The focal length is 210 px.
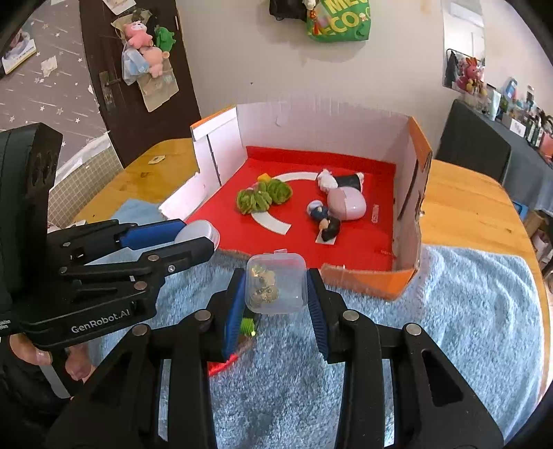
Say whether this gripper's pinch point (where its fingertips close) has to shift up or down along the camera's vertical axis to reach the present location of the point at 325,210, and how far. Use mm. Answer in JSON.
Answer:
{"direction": "up", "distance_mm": 48}

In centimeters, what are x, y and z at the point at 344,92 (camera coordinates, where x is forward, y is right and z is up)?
(105.5, 41.5, 76.2)

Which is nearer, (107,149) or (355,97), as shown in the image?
(107,149)

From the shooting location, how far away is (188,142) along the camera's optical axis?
528 millimetres

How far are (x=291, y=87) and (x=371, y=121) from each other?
1.153 metres

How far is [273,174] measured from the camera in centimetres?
33.5

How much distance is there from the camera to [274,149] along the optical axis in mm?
345

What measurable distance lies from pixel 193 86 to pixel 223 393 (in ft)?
6.040

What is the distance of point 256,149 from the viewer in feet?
1.179

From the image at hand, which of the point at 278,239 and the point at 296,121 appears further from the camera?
the point at 296,121

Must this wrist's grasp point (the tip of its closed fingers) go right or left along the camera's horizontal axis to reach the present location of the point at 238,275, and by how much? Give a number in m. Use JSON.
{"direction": "left", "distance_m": 0.020}

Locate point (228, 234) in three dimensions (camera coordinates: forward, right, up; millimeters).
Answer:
(248, -55, -16)

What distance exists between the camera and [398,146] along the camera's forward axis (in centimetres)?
25.0

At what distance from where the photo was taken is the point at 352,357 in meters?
0.054

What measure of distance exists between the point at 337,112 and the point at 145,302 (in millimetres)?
305

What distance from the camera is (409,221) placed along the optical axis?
189 mm

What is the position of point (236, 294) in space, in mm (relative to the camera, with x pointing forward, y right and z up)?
(93, -18, -34)

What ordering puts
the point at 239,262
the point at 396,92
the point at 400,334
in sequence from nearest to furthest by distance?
the point at 400,334
the point at 239,262
the point at 396,92

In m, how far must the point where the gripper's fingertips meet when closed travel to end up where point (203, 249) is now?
0.055

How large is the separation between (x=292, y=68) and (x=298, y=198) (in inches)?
46.90

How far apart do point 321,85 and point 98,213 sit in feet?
4.172

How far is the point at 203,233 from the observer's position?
6.20 inches

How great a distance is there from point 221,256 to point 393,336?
0.197m

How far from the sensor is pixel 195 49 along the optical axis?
1123mm

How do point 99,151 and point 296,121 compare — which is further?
point 99,151

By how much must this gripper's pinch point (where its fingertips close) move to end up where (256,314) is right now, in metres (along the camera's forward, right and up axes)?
(0.042, -0.016, -0.044)

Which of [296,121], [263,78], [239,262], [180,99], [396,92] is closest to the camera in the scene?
[239,262]
